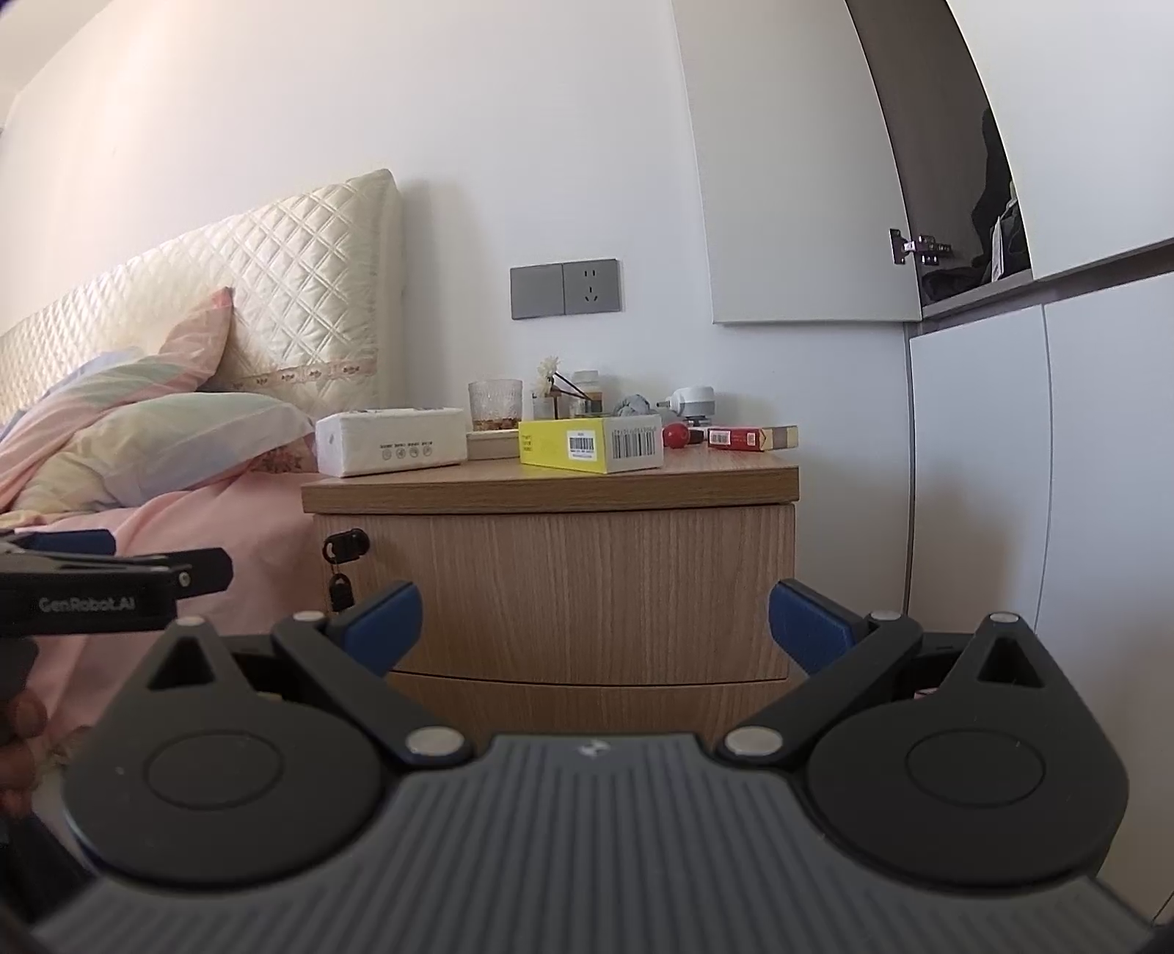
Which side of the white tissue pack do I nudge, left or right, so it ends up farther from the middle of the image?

Right

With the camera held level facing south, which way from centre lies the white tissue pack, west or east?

East

